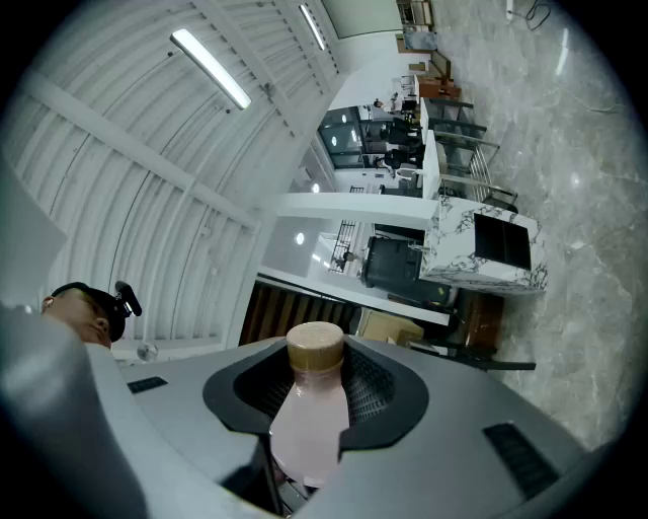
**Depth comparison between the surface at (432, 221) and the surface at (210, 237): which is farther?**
surface at (210, 237)

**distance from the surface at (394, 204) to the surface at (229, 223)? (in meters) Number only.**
1.94

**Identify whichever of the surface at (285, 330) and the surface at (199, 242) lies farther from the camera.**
surface at (285, 330)

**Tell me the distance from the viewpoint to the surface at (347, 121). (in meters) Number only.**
4.63

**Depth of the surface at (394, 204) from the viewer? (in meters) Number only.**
1.34

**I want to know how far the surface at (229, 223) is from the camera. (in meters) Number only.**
1.78

